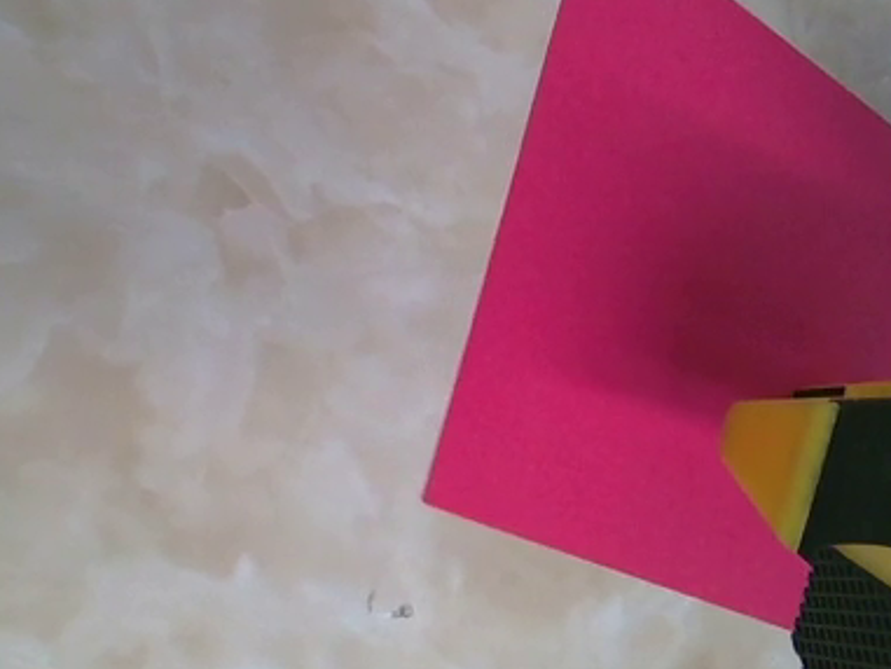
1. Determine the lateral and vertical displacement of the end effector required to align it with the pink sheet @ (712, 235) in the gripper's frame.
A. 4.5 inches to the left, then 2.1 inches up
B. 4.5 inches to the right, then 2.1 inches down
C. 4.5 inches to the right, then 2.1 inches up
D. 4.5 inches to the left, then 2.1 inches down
B.
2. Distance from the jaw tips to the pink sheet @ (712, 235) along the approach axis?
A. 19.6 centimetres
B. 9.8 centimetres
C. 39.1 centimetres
A.
